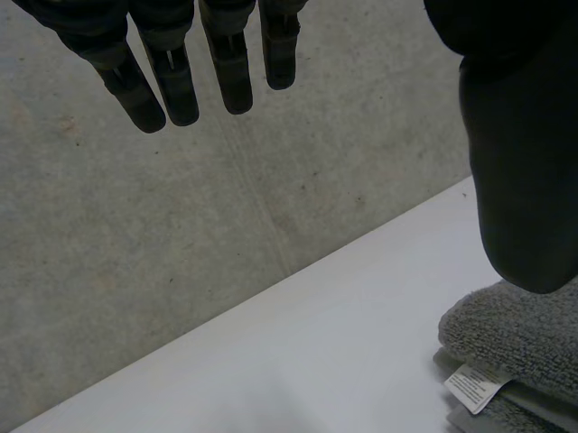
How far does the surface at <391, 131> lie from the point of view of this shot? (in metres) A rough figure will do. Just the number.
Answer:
0.80
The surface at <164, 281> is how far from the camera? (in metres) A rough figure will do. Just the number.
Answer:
0.63
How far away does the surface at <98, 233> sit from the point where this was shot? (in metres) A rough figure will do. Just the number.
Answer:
0.59
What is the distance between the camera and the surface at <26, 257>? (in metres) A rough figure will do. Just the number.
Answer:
0.55
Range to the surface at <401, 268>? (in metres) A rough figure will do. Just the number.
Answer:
0.53
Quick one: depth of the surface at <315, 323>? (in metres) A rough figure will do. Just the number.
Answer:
0.48
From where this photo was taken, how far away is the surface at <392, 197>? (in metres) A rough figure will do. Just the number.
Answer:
0.81
